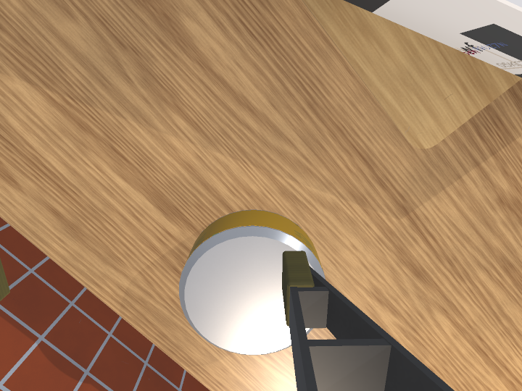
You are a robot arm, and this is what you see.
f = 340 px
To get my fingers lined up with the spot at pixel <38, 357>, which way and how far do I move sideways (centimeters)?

left by 18

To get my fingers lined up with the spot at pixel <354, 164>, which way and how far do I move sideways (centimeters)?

right by 9

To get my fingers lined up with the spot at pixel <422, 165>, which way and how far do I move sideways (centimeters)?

right by 13

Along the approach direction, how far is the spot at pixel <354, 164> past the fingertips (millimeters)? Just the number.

112

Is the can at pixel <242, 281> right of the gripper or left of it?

right

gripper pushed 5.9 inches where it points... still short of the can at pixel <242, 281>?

no

